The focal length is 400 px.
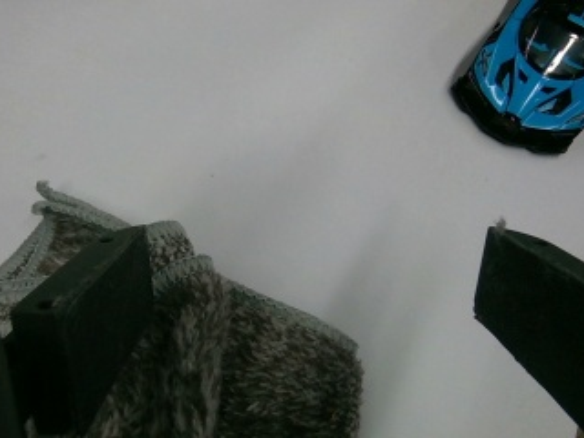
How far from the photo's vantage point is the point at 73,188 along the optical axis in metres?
0.18

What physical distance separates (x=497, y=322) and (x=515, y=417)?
0.10m

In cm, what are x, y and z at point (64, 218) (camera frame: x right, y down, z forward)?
(-9.1, 0.0, 15.4)

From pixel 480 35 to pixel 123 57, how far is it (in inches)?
8.38

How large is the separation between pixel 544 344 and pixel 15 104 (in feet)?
0.78

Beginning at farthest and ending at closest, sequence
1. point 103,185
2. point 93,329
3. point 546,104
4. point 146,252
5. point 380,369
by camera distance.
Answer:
point 546,104, point 103,185, point 380,369, point 146,252, point 93,329

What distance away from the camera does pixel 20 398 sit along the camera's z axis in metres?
0.06

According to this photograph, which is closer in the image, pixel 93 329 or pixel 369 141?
pixel 93 329

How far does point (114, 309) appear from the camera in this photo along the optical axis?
7.4 centimetres

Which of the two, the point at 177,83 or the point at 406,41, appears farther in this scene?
the point at 406,41

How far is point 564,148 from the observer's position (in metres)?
0.21

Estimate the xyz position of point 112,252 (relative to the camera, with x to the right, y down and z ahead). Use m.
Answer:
(-0.036, 0.007, 0.077)

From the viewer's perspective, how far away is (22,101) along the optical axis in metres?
0.20

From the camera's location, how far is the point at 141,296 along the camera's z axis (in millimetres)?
86

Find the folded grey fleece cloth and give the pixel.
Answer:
(194, 365)

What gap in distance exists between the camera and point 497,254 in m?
0.09

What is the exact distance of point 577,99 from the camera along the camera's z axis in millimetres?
202

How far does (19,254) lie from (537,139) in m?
0.25
